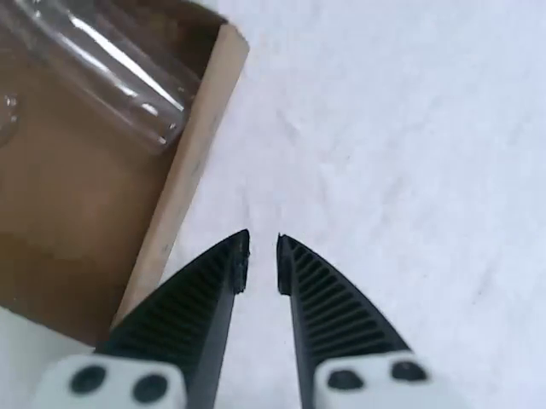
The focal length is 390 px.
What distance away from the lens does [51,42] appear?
0.216 meters

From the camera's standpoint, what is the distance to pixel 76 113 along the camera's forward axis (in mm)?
222

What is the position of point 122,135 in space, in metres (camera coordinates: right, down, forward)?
(-0.083, -0.038, 0.223)

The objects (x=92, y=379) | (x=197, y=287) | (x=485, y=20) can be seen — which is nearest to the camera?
(x=92, y=379)

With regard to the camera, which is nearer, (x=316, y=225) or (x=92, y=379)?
(x=92, y=379)

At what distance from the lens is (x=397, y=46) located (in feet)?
0.665

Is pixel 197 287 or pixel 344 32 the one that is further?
pixel 344 32

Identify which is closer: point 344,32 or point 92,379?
point 92,379

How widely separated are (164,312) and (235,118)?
14.0 centimetres

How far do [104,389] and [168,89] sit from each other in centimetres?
17.6

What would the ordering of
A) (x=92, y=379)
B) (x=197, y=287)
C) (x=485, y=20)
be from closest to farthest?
1. (x=92, y=379)
2. (x=197, y=287)
3. (x=485, y=20)

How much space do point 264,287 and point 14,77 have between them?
18.8 centimetres

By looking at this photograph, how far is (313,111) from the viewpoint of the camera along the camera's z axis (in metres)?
0.212

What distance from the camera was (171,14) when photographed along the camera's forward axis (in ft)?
0.685

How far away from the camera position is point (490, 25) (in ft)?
0.647

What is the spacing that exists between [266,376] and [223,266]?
15.1 cm

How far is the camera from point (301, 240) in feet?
0.736

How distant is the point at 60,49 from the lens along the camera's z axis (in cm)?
21.6

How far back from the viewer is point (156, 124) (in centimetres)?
22.0

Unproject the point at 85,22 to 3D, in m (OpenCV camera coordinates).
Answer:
(-0.099, -0.097, 0.212)

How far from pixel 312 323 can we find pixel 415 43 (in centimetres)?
16.7

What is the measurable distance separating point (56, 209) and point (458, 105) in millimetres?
235

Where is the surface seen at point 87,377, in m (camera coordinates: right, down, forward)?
(-0.034, 0.033, 0.074)
